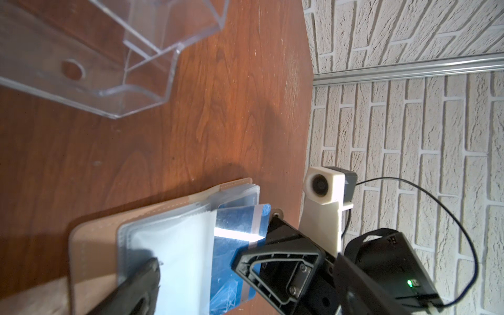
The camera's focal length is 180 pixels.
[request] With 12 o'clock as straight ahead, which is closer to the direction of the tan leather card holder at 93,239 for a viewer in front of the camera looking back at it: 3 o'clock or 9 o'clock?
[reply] 3 o'clock
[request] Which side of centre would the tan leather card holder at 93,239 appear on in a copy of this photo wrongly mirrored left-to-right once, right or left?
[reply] right
